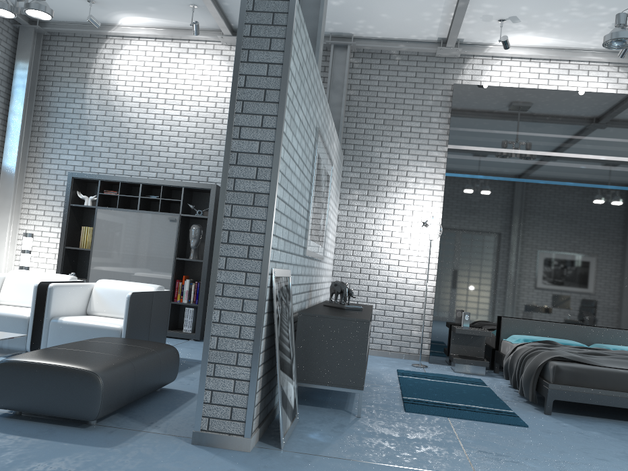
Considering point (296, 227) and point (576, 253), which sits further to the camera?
point (576, 253)

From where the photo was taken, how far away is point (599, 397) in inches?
191

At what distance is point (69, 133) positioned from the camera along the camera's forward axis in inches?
323

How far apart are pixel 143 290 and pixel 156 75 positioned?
3.74m

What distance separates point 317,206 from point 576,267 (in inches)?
149

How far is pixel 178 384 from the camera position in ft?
15.2

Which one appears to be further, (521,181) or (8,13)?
(521,181)

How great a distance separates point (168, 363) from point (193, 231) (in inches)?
131

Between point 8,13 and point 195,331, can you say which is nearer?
point 8,13

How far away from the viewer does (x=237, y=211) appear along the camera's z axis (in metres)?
3.25

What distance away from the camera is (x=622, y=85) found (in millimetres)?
7447

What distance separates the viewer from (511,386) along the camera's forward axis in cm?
621

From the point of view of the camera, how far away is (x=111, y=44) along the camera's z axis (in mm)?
8214

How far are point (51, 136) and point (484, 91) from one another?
5.81 meters

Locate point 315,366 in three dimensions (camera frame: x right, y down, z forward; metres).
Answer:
(0.01, 0.93, 4.21)

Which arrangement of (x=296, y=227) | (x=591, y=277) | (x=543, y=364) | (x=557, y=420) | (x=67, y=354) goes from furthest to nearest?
(x=591, y=277) → (x=543, y=364) → (x=557, y=420) → (x=296, y=227) → (x=67, y=354)

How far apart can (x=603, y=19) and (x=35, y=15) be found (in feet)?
19.2

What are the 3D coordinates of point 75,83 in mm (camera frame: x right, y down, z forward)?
(-3299, -2093, 8237)

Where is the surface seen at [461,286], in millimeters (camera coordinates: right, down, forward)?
(1805, 620, 7338)

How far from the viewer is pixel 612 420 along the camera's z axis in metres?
4.95

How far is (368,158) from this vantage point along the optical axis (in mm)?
7723

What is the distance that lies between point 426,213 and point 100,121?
15.0 feet

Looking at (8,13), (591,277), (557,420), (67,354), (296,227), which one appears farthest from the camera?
(591,277)
